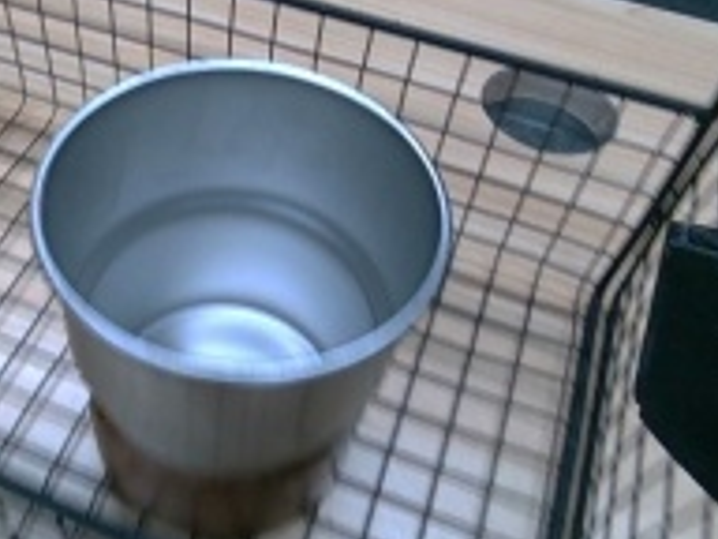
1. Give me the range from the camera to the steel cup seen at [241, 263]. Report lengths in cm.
I'd estimate 21.6 centimetres.
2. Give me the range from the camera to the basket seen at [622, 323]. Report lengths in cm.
I'd estimate 25.6 centimetres.
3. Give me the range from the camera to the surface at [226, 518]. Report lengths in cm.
I'd estimate 18.6 centimetres.
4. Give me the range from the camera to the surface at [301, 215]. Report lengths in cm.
I'd estimate 20.5 centimetres.
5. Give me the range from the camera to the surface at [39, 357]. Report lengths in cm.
I'd estimate 21.7 centimetres.
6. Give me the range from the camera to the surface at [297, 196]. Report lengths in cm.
I'd estimate 20.3 centimetres.
